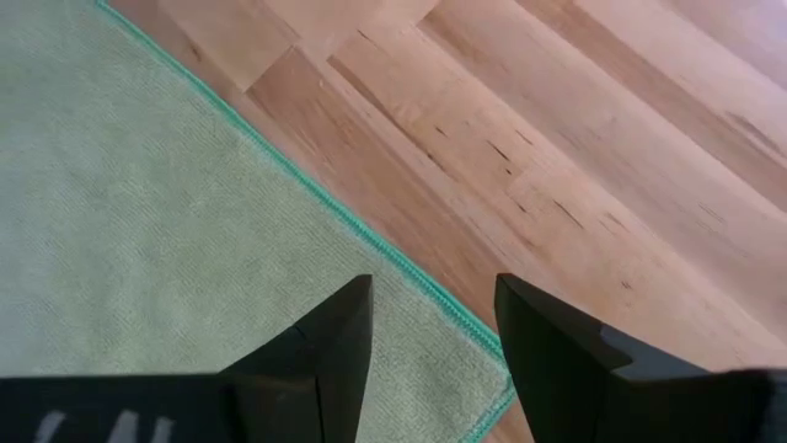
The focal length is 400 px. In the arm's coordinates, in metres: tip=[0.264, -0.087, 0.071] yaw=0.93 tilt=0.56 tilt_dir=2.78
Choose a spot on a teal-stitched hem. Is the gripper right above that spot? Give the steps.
Teal-stitched hem: pixel (471, 325)
Going straight down, the gripper lands at: (454, 294)
Error right in the picture ≈ 0.008 m
Error up in the picture ≈ -0.014 m
Picture right, in the arm's axes = (cos(yaw), sin(yaw)) = (cos(0.93), sin(0.93)) = (0.598, 0.802)
Picture up, in the arm's axes = (-sin(yaw), cos(yaw)) = (-0.802, 0.598)
Move = error right · picture right + error up · picture up = 0.008 · (0.598, 0.802) + (-0.014) · (-0.802, 0.598) = (0.016, -0.002) m
New position = tip + move = (0.264, -0.087) + (0.016, -0.002) = (0.280, -0.089) m
Length of the move = √(0.016² + (-0.002)²) = 0.016 m
Lined up (within 0.02 m)? 0.016 < 0.02, so yes
